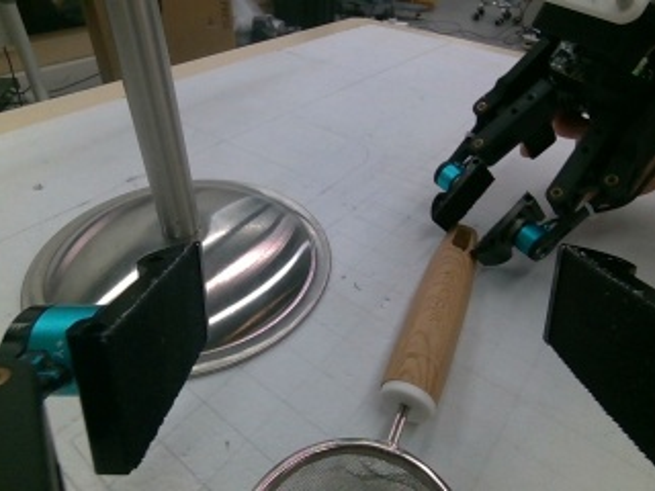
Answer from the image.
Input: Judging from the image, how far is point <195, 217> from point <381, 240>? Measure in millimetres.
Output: about 102 millimetres
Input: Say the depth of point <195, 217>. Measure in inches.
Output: about 8.4 inches
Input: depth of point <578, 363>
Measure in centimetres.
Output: about 8.7 centimetres
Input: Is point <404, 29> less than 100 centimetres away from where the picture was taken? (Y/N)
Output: Y
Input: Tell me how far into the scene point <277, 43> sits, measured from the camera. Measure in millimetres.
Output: about 558 millimetres
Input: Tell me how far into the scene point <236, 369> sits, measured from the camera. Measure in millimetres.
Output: about 181 millimetres
